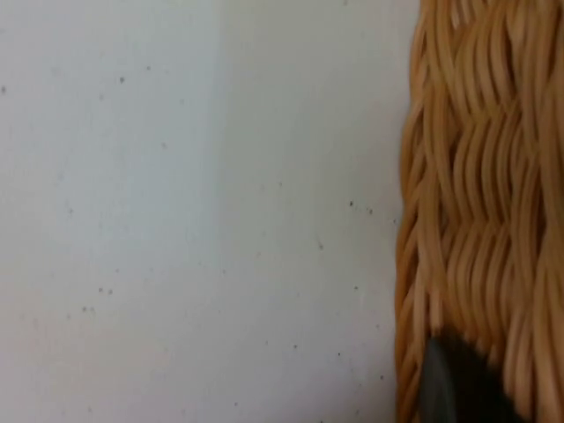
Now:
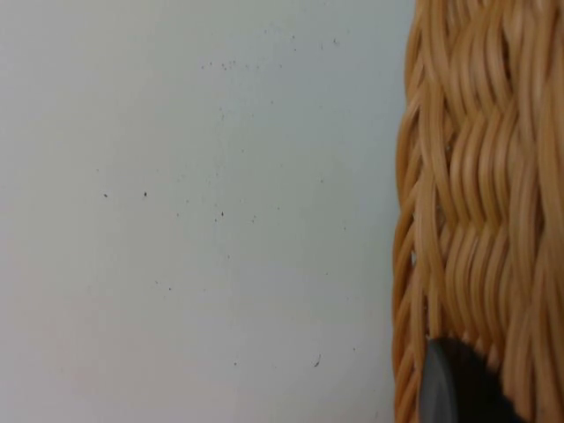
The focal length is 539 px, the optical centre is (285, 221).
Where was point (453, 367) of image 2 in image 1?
on the gripper
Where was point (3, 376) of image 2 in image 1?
out of view
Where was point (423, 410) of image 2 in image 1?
on the gripper
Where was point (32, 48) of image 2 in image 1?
out of view
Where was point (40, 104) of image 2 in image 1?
out of view
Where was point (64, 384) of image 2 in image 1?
out of view
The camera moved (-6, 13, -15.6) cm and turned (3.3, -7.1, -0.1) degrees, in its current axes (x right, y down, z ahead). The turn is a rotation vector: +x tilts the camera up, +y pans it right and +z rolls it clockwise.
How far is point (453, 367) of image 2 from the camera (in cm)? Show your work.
Same point in image 1: it moves with the camera, so can't triangulate
Estimated depth: about 9.9 cm
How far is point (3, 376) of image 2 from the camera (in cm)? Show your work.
Same point in image 1: out of view, so can't triangulate
Estimated depth: about 19.0 cm
